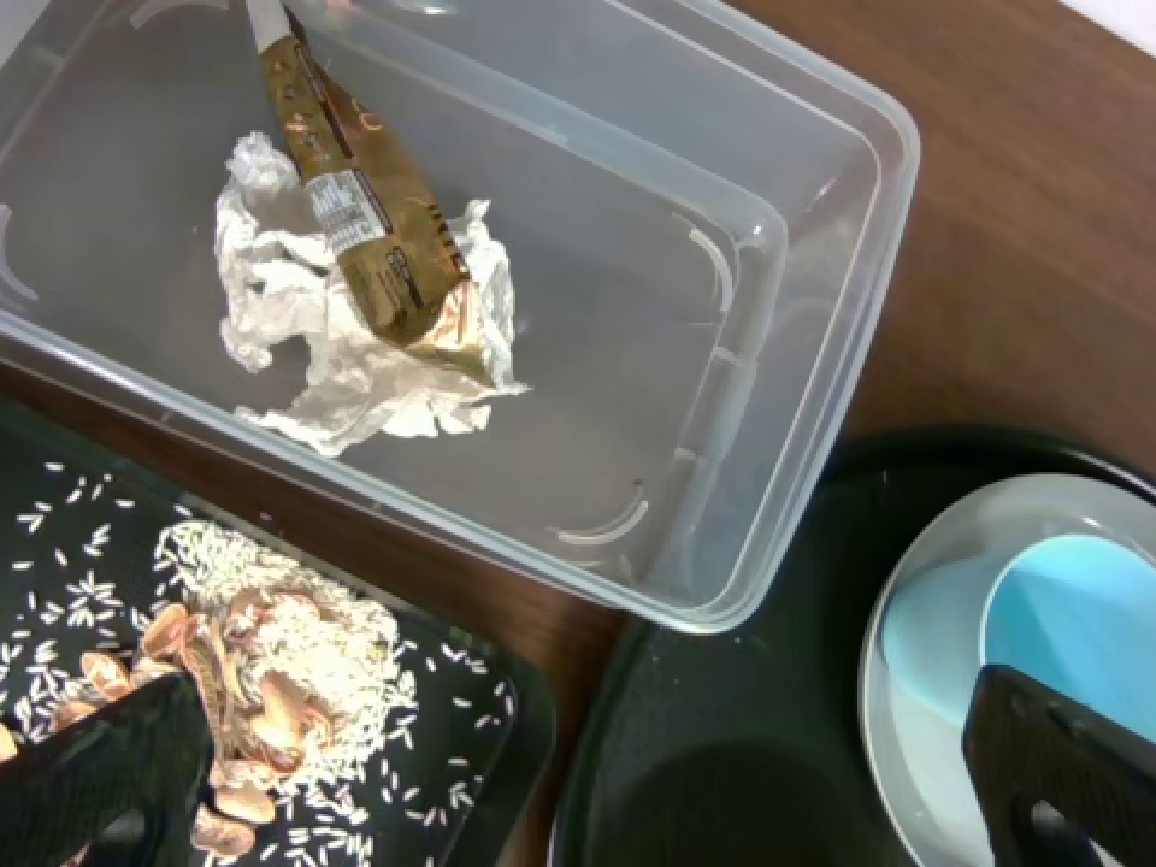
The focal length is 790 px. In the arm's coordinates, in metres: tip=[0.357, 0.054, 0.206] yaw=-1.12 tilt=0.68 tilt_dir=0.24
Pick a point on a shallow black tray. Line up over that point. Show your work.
Shallow black tray: at (718, 771)
Where the gripper would land: (497, 635)
Gap right in the picture ≈ 0.089 m
Gap up in the picture ≈ -0.052 m
Picture right, in the arm's axes = (cos(yaw), sin(yaw)) = (cos(-1.12), sin(-1.12)) = (0.436, -0.900)
Picture up, in the arm's axes = (-sin(yaw), cos(yaw)) = (0.900, 0.436)
Move = gap right × picture right + gap up × picture up = 0.089 × (0.436, -0.900) + (-0.052) × (0.900, 0.436) = (-0.008, -0.103) m
Target = tip + move = (0.357, 0.054) + (-0.008, -0.103) = (0.349, -0.049) m
Length of the move = √((-0.008)² + (-0.103)²) = 0.103 m
Lined up already (within 0.02 m)? 0.103 ≥ 0.02, so no
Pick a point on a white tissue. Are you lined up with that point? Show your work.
White tissue: at (376, 388)
Where the gripper would land: (497, 635)
Gap right in the picture ≈ -0.045 m
Gap up in the picture ≈ 0.083 m
Picture right, in the arm's axes = (cos(yaw), sin(yaw)) = (cos(-1.12), sin(-1.12)) = (0.436, -0.900)
Picture up, in the arm's axes = (-sin(yaw), cos(yaw)) = (0.900, 0.436)
Move = gap right × picture right + gap up × picture up = -0.045 × (0.436, -0.900) + 0.083 × (0.900, 0.436) = (0.055, 0.077) m
Target = tip + move = (0.357, 0.054) + (0.055, 0.077) = (0.412, 0.131) m
Length of the move = √(0.055² + 0.077²) = 0.095 m
Lined up (within 0.02 m)? 0.095 ≥ 0.02, so no
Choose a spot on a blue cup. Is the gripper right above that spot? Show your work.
Blue cup: at (1060, 610)
Where the gripper would land: (497, 635)
Gap right in the picture ≈ 0.203 m
Gap up in the picture ≈ 0.012 m
Picture right, in the arm's axes = (cos(yaw), sin(yaw)) = (cos(-1.12), sin(-1.12)) = (0.436, -0.900)
Picture up, in the arm's axes = (-sin(yaw), cos(yaw)) = (0.900, 0.436)
Move = gap right × picture right + gap up × picture up = 0.203 × (0.436, -0.900) + 0.012 × (0.900, 0.436) = (0.099, -0.177) m
Target = tip + move = (0.357, 0.054) + (0.099, -0.177) = (0.456, -0.123) m
Length of the move = √(0.099² + (-0.177)²) = 0.203 m
Lined up (within 0.02 m)? 0.203 ≥ 0.02, so no
